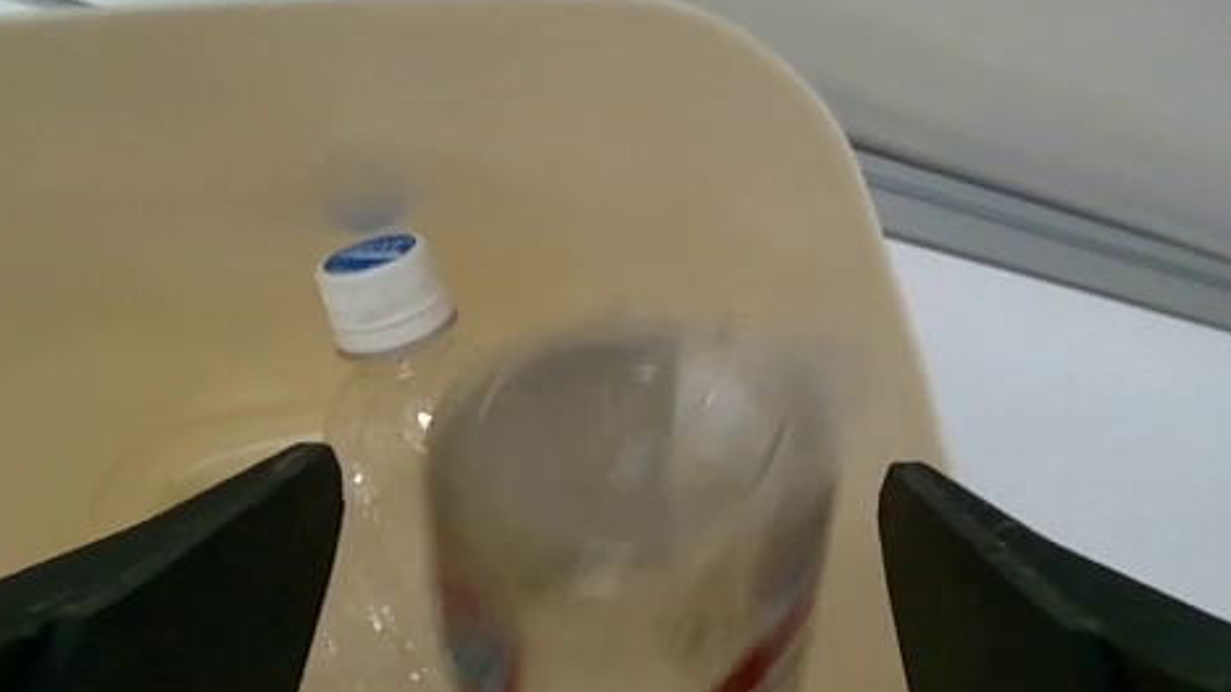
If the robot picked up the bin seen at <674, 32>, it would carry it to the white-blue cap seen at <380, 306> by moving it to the left in the frame.
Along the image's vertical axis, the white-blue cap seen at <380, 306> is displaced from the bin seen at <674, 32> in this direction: down.
